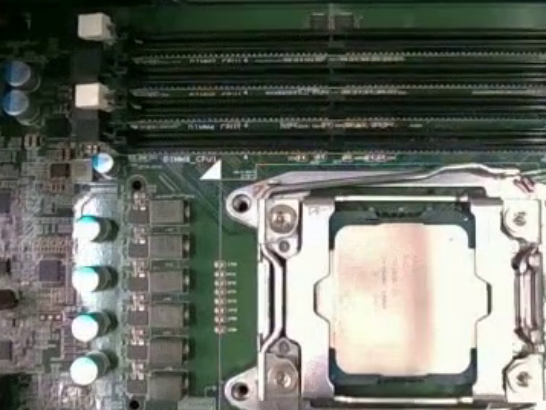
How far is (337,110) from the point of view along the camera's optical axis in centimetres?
18.3

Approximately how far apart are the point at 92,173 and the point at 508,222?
124 mm

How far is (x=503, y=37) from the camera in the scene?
0.182 m

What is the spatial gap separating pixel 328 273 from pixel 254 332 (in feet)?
0.095

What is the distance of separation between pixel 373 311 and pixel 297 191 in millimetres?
42

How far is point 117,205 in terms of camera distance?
186 millimetres

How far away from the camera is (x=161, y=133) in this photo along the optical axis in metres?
0.184

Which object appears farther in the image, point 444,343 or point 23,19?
point 23,19

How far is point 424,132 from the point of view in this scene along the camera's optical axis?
0.592 feet

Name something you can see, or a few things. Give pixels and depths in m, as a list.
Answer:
- cpu [399,299]: 0.172 m

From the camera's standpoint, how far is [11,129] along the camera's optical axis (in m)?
0.190

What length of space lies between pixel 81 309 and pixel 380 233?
0.092 meters

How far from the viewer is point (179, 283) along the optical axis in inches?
6.93

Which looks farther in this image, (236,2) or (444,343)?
(236,2)

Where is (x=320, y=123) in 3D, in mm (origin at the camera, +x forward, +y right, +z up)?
(185, 14, 25)

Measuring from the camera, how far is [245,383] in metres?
0.178

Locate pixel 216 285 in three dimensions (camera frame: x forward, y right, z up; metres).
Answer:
(0.182, -0.017, -0.024)
